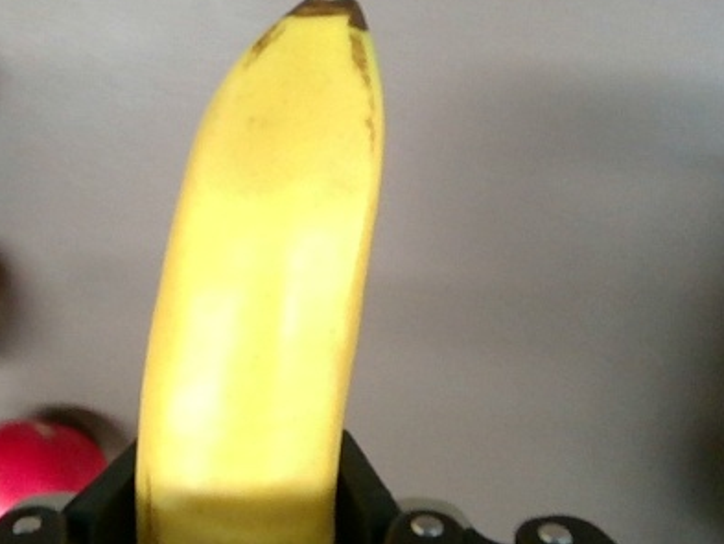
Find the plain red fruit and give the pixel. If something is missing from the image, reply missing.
(23,474)
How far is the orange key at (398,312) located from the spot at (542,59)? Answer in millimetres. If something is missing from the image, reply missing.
missing
